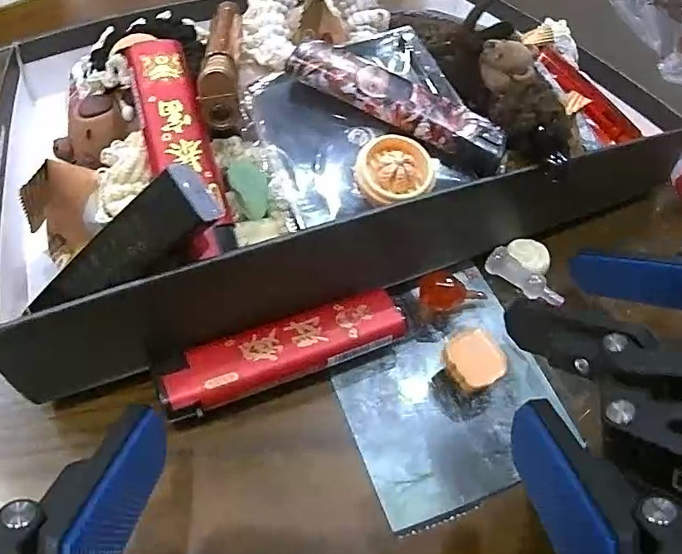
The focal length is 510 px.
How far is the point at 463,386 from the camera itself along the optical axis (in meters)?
0.15

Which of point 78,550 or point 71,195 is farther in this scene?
point 71,195

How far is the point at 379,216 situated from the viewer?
14.4 cm

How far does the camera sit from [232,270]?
13.3cm

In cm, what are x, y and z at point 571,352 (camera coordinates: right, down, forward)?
(6.3, 2.1, 12.9)

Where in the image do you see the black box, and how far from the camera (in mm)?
(353, 253), 151 mm

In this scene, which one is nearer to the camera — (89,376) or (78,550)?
(78,550)

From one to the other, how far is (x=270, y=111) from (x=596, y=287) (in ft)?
0.45

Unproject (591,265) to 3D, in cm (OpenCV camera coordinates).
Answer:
(9.5, -0.4, 17.6)

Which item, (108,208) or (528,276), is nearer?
(108,208)

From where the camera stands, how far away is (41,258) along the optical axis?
175mm

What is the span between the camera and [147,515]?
12.6cm

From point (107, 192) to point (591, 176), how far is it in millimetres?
177

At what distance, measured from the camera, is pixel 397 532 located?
12.9 cm

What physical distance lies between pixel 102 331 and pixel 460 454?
0.359 ft

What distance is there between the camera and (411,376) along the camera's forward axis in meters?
0.16

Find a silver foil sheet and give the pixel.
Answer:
[427,419]

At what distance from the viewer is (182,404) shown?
0.443 feet

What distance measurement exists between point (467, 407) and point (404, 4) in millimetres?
211
